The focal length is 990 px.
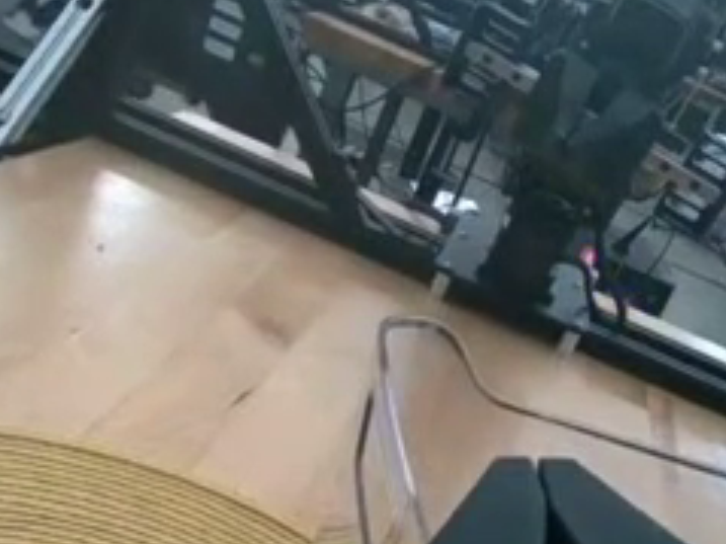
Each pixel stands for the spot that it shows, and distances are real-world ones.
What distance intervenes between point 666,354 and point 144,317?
436 mm

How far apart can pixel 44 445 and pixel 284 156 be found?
18.81 inches

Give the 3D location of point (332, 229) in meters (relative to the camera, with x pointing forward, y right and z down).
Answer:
(0.772, -0.021, -0.032)

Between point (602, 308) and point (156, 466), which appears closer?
point (156, 466)

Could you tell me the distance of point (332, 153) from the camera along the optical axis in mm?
762

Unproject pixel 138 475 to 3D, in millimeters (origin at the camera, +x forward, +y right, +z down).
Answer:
(398, -89, 82)

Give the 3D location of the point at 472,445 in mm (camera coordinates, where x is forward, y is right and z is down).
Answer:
(536, 62, 96)

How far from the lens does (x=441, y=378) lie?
60.4cm

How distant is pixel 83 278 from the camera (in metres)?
0.552

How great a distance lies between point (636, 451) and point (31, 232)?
0.390 meters

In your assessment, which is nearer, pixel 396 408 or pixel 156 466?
pixel 156 466

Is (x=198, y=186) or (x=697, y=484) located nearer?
(x=697, y=484)

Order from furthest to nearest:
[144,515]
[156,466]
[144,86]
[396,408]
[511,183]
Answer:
1. [144,86]
2. [511,183]
3. [396,408]
4. [156,466]
5. [144,515]

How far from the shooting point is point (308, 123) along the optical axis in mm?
751

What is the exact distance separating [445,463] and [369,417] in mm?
48

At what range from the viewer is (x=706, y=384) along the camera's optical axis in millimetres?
742

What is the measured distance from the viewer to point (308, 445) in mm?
472

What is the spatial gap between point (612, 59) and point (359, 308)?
227 millimetres

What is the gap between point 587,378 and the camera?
70.1cm

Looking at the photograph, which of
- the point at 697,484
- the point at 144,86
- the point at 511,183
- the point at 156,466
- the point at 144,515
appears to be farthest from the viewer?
the point at 144,86

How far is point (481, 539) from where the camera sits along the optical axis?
8.0cm

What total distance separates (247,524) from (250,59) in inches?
19.53

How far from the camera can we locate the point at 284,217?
2.546 feet
